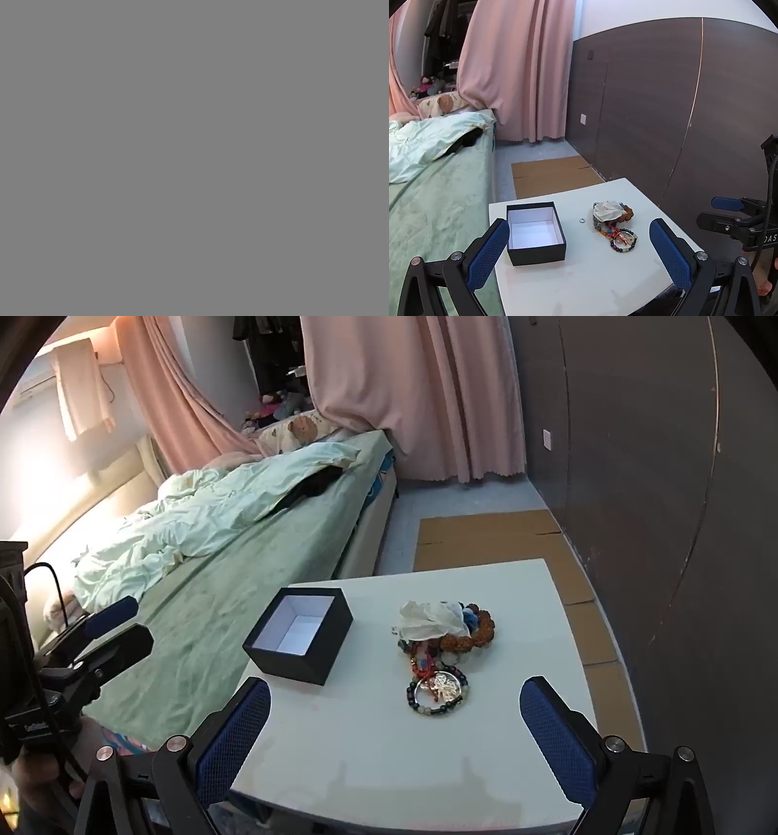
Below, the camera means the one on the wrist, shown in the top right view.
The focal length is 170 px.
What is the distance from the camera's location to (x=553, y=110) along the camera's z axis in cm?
171.3

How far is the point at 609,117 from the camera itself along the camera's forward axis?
1.21 m

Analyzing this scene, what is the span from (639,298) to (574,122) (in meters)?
1.66

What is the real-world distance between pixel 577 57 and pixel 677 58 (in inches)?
45.73

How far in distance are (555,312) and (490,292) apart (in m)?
0.12

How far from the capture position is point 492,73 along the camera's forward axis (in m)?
1.26

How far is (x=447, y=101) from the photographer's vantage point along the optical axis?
4.029 feet

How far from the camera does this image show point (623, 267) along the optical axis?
0.902 ft

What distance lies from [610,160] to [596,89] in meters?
0.59

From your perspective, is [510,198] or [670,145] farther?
[510,198]

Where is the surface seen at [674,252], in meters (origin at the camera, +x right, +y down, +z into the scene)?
(0.048, 0.047, 0.068)

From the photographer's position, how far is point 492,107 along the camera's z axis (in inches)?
55.93

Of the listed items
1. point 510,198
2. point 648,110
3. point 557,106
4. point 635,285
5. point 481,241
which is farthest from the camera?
point 557,106

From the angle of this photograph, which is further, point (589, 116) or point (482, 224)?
point (589, 116)

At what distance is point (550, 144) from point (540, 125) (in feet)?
0.84

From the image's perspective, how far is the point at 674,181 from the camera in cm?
74.9

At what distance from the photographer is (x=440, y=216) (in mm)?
301

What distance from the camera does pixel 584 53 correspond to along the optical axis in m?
1.39

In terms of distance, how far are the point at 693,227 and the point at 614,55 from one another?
1.17m

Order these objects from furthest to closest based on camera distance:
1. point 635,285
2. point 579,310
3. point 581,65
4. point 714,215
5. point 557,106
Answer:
1. point 557,106
2. point 581,65
3. point 635,285
4. point 579,310
5. point 714,215

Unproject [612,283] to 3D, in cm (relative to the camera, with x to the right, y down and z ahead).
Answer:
(5.4, 22.6, 24.3)

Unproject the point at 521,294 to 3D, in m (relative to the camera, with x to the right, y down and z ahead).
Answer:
(-0.102, 0.227, 0.201)

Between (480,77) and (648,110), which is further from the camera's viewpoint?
(480,77)
